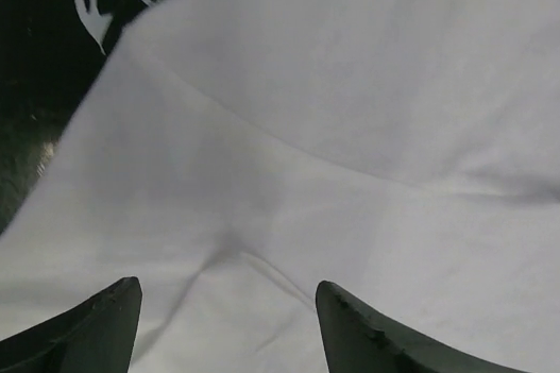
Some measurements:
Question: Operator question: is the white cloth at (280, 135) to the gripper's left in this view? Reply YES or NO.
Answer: NO

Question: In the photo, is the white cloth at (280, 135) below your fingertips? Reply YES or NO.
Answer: NO

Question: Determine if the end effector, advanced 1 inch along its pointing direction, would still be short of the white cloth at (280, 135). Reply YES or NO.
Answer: YES

